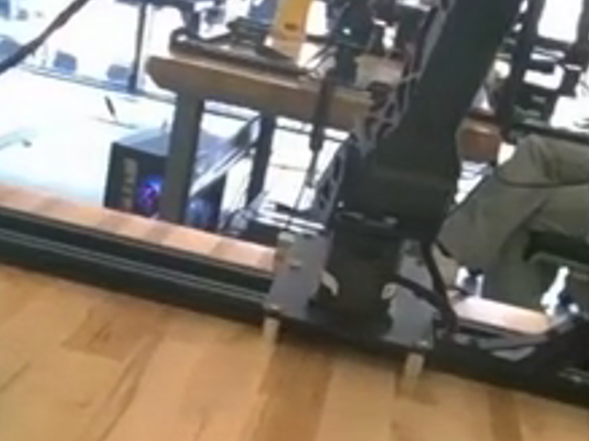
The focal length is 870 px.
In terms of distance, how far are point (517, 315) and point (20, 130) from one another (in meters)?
3.442

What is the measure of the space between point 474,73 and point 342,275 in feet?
0.582

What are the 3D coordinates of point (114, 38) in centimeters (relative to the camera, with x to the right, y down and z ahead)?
(-84.7, -83.6, 417.6)

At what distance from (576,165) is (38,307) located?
5.936 feet

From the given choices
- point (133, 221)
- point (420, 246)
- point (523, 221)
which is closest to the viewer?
point (420, 246)

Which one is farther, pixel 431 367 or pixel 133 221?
pixel 133 221

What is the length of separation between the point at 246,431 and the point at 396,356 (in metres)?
0.178

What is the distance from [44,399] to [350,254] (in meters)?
0.250

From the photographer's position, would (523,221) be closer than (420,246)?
No

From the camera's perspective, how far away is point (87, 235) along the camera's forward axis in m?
0.710

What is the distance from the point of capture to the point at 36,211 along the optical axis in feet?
2.563

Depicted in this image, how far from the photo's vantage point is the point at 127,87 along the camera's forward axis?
4.218m

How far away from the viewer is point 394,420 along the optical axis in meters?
0.556

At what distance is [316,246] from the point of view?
2.282ft

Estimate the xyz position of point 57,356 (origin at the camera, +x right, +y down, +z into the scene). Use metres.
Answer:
(-0.151, 0.087, 0.543)

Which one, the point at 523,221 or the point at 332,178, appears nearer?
the point at 332,178

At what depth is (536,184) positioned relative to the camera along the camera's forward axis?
2.232 meters

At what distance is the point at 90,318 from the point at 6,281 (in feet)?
0.265

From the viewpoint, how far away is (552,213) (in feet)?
7.304

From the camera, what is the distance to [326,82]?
6.290 feet

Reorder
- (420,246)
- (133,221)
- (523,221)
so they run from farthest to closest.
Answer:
(523,221)
(133,221)
(420,246)

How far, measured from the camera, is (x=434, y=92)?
21.79 inches

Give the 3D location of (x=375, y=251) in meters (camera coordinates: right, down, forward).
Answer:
(0.058, 0.024, 0.638)
